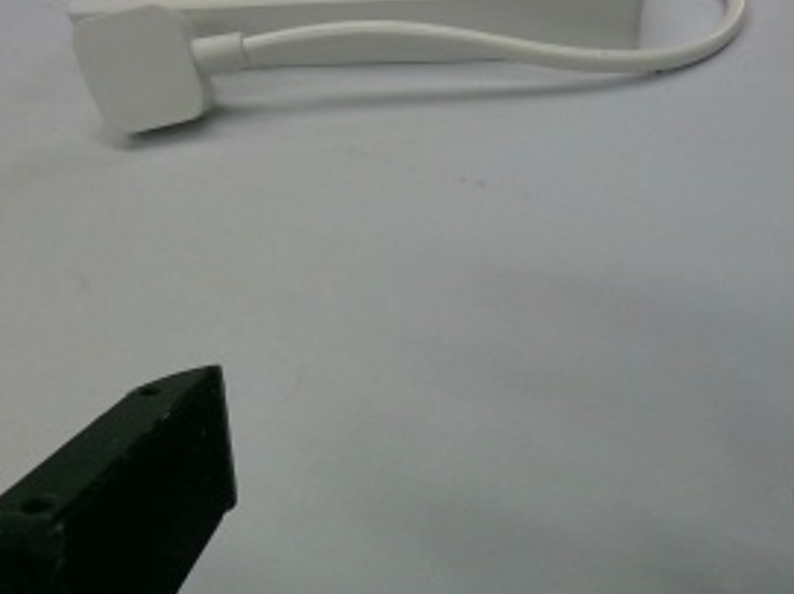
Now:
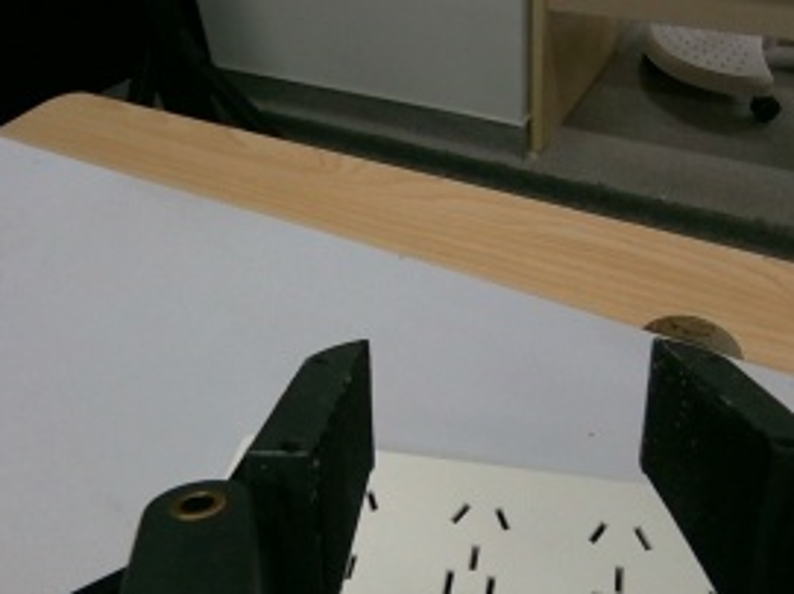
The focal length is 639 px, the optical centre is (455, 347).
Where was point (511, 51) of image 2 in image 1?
out of view
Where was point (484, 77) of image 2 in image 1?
out of view
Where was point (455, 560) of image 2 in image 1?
out of view
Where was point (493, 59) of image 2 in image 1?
out of view
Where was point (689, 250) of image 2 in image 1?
out of view
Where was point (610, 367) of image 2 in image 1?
out of view
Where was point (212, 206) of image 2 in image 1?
out of view
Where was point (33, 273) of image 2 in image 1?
out of view
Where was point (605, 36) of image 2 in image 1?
out of view
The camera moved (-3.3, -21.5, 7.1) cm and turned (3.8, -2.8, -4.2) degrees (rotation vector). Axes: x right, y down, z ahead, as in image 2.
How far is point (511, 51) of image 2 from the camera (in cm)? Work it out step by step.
Match in image 1: out of view, so can't triangulate
Estimated depth ≈ 134.8 cm
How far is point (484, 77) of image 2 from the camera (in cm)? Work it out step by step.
Match in image 1: out of view, so can't triangulate
Estimated depth ≈ 141.8 cm
